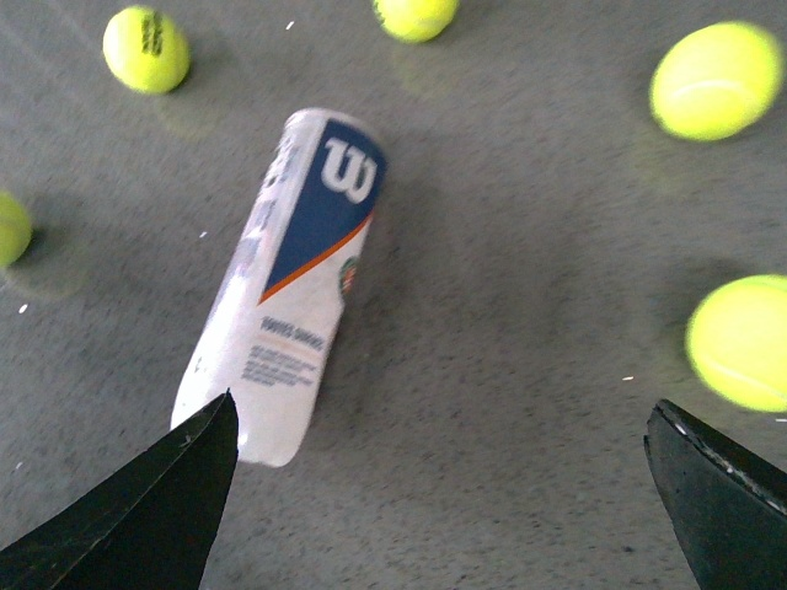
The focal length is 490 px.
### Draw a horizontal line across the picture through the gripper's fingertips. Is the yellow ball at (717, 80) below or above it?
above

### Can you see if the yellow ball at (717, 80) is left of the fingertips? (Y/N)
N

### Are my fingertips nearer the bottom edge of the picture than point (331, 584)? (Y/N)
N

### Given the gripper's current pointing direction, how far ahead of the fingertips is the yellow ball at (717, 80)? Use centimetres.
23.2

